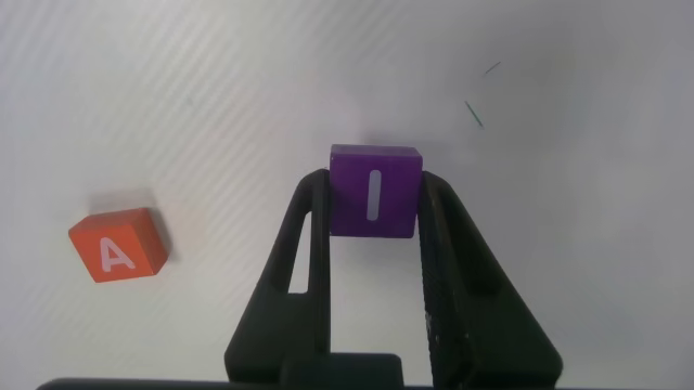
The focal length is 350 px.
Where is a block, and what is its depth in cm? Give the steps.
Location: (119, 245)
Edge pixels: (113, 213), (122, 278)
Span in the image = √((122 - 113)² + (278 - 213)²) = 66 px
True span ≈ 3.0 cm
Depth = focal length · true span / span in the image = 350 · 3.0 / 66 = 15.9 cm
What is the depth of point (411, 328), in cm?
19.6
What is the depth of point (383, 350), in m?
0.20
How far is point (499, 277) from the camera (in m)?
0.08
